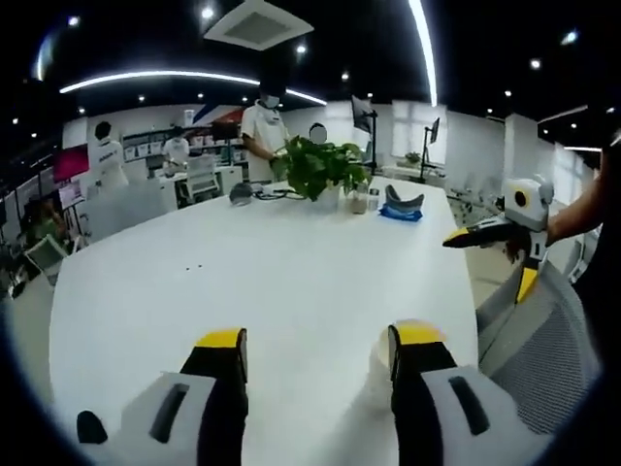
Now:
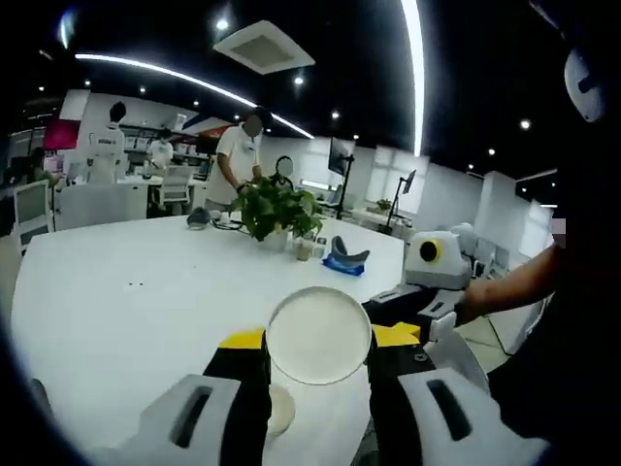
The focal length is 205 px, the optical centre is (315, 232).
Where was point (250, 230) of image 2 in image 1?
[300, 193]
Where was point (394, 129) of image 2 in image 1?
[406, 81]
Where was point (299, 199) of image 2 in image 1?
[345, 152]
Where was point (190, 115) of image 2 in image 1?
[197, 108]
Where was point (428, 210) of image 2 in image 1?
[454, 159]
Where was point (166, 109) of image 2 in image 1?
[171, 109]
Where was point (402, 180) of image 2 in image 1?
[427, 129]
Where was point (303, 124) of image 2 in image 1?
[313, 92]
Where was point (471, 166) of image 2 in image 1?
[490, 110]
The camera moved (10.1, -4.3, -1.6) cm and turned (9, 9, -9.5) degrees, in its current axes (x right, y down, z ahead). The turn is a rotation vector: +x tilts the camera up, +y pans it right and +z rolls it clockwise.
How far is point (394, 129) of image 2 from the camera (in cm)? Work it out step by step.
In image 1: (406, 81)
Lens distortion: too large to triangulate
Estimated depth ~ 430.9 cm
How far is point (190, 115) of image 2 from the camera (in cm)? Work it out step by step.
In image 1: (197, 108)
Lens distortion: too large to triangulate
Estimated depth ~ 423.0 cm
